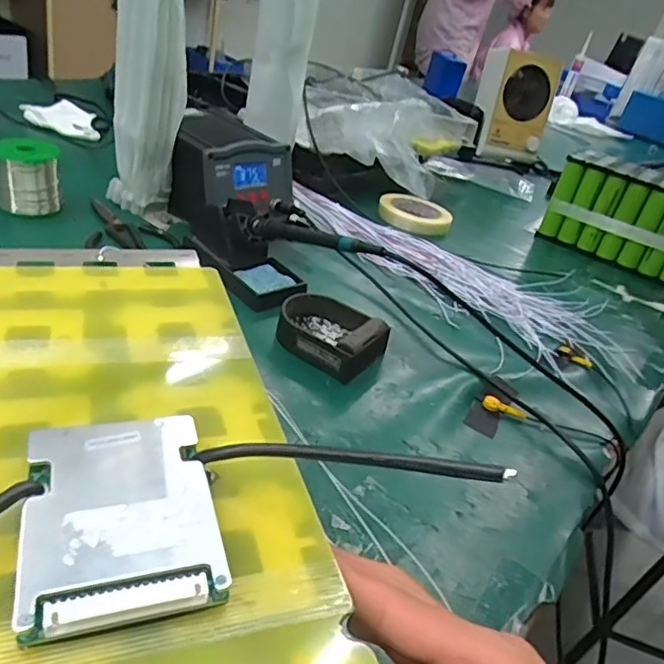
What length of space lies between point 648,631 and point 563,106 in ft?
6.482

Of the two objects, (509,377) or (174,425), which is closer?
(174,425)

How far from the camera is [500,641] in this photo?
197 millimetres

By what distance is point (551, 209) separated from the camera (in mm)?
1016

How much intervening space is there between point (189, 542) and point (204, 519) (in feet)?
0.034

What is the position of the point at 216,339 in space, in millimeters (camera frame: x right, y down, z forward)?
(-61, 4, 305)

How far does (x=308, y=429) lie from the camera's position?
1.543ft

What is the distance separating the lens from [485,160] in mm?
1342

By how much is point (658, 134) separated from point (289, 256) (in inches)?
91.83

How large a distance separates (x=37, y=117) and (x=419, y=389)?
0.785 meters

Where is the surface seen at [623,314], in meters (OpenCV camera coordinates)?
(0.397, -0.024, 0.791)

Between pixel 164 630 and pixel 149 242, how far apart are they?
55.6 centimetres

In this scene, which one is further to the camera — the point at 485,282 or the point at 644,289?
the point at 644,289

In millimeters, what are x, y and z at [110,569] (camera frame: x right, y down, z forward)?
(-68, 73, 177)

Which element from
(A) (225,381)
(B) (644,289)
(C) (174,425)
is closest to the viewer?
(C) (174,425)

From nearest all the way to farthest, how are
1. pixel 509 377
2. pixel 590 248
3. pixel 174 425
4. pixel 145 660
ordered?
pixel 145 660 < pixel 174 425 < pixel 509 377 < pixel 590 248

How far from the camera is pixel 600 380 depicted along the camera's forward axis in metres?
0.608

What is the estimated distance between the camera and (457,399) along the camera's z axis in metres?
0.531

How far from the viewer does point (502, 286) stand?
72.7cm

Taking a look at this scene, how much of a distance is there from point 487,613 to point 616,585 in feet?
3.795

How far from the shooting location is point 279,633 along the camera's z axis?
183mm

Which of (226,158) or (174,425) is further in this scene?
(226,158)

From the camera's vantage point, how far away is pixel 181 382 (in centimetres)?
27.4
